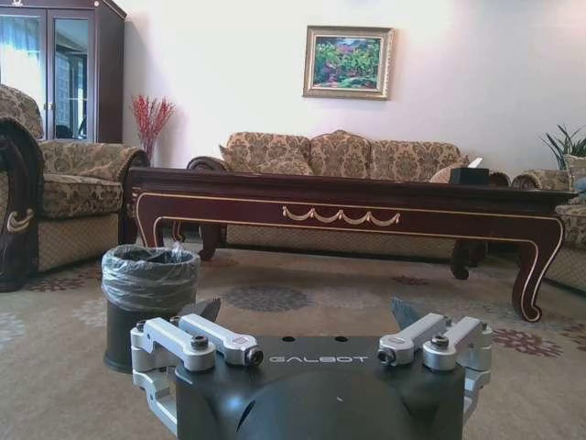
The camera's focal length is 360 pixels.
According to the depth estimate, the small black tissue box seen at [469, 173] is 152cm from the camera.
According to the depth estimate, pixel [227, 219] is 142cm from the camera.
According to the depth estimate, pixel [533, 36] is 321cm from the camera.
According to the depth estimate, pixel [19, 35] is 322cm from the camera.
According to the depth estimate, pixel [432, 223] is 138cm from the camera.
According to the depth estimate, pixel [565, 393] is 86cm from the camera.
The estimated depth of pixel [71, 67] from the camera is 324cm.
